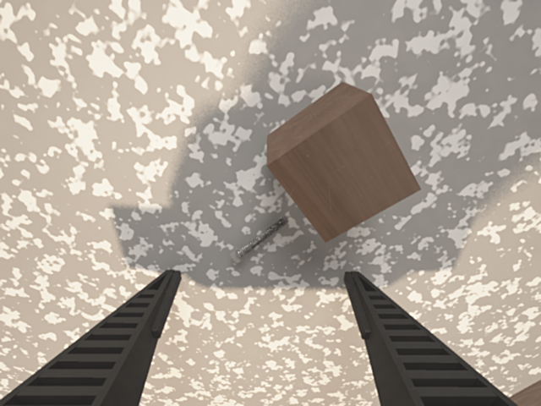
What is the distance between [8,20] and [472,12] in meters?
0.126

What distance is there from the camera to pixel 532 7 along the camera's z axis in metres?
0.077

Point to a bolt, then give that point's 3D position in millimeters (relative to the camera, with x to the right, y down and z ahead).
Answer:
(259, 239), at (-4, 14, 107)

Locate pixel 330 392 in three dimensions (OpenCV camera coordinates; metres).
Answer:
(0.034, 0.108, 0.162)

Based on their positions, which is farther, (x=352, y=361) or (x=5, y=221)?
(x=352, y=361)

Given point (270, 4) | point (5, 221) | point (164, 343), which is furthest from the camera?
point (164, 343)

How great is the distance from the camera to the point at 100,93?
0.086 meters

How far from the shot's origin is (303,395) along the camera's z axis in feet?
0.535

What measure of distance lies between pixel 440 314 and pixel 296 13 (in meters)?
0.137

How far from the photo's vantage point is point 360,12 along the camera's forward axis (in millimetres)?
77

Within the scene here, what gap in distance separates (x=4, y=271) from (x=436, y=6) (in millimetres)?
180

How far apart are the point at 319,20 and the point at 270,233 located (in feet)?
0.225

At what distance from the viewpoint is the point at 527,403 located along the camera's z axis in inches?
60.22

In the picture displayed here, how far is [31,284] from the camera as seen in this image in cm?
12.2

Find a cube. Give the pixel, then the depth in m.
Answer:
(340,161), 0.068 m

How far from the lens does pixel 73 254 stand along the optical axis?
0.115 m

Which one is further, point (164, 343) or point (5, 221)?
point (164, 343)

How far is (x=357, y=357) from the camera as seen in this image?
5.78 inches

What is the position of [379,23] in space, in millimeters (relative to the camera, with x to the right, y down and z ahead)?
(30, -49, 78)
